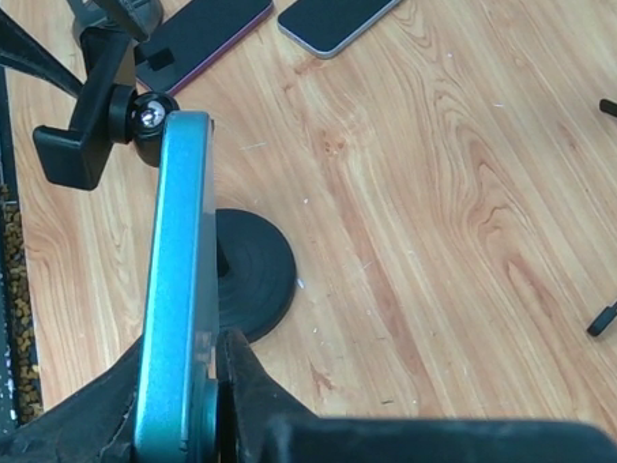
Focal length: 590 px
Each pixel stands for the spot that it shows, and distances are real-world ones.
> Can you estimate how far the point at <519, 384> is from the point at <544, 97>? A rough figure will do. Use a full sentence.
The direct distance between the point at <544, 97> and the point at <519, 384> works out to 0.24 m.
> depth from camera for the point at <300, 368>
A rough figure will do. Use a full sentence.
In camera coordinates, the point at <300, 368> has a depth of 0.41 m.
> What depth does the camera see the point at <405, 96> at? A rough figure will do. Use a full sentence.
The z-distance from the camera to the point at <405, 96> is 0.52 m.
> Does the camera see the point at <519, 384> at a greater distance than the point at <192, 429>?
yep
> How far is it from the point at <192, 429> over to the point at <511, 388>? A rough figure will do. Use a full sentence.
The point at <192, 429> and the point at <511, 388> are 0.36 m apart.
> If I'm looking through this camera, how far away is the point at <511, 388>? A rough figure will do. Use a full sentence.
The depth at the point at <511, 388> is 0.40 m.
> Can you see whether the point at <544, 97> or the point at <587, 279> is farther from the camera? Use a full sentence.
In terms of distance to the camera, between the point at <544, 97> and the point at <587, 279> the larger belongs to the point at <544, 97>.
